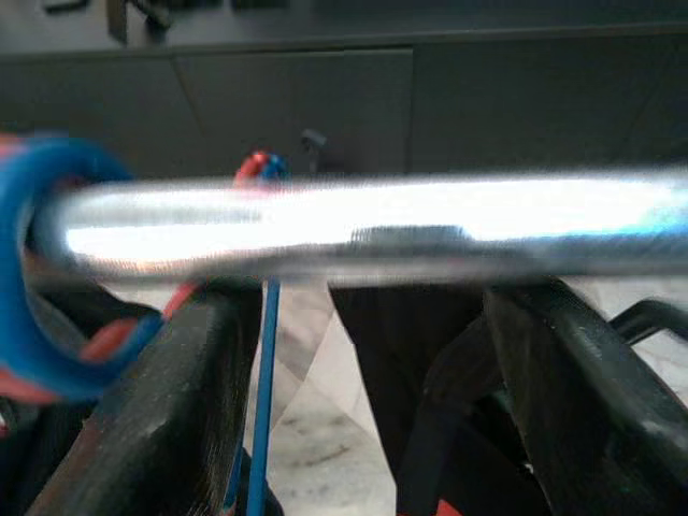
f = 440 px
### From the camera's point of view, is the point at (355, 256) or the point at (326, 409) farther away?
the point at (326, 409)

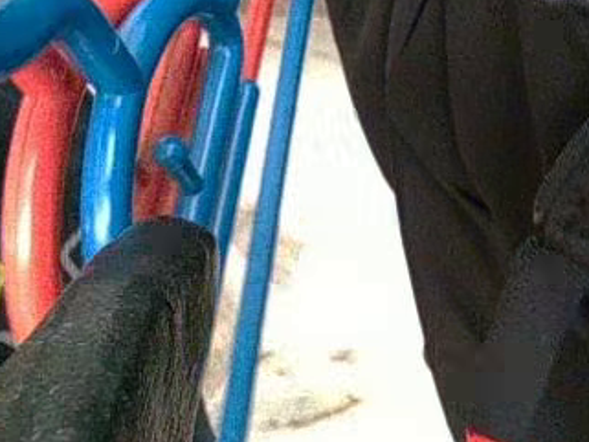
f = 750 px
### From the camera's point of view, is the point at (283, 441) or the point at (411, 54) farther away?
the point at (283, 441)

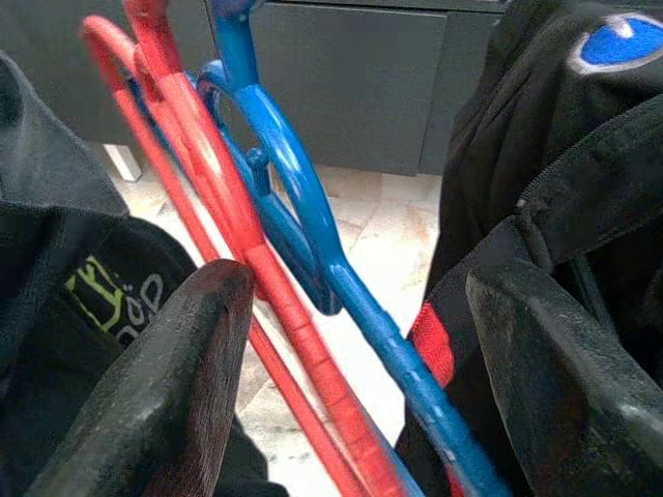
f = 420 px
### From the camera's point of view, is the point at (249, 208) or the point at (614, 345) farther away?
the point at (249, 208)

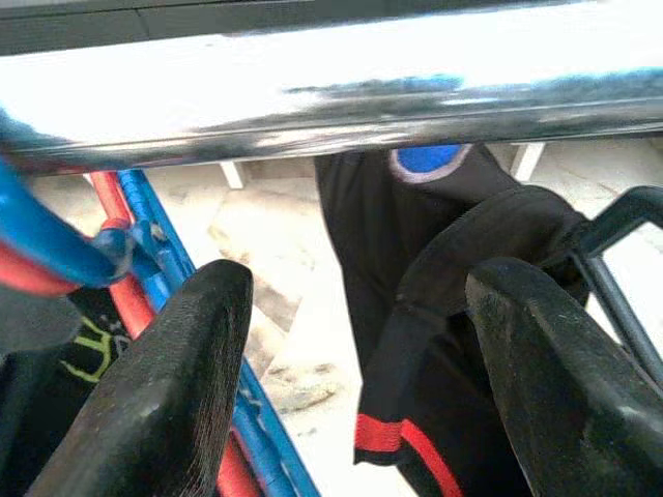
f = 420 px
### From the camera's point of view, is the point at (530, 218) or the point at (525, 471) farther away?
the point at (530, 218)

